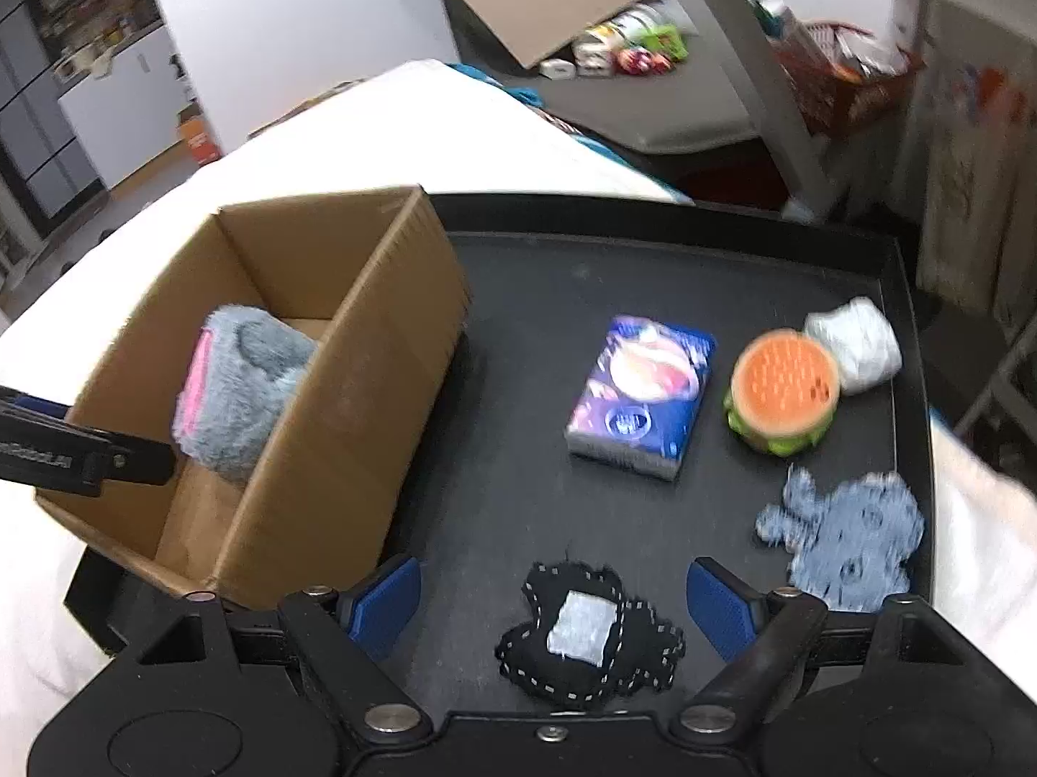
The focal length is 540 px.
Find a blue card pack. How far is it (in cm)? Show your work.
Position in the image: (635, 412)
Endpoints: (588, 377), (696, 411)
Size in pixels = sqrt((696 - 588)^2 + (411 - 377)^2) = 113 px
Physical size: about 5.2 cm
Depth = focal length * physical size / size in pixels = 540 * 5.2 / 113 = 24.8 cm
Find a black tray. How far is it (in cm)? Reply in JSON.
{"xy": [495, 497], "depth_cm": 24.7}
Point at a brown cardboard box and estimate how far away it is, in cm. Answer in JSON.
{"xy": [331, 257], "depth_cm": 27.5}
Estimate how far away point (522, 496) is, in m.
0.246
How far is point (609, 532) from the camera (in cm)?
23.0
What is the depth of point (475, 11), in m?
0.545
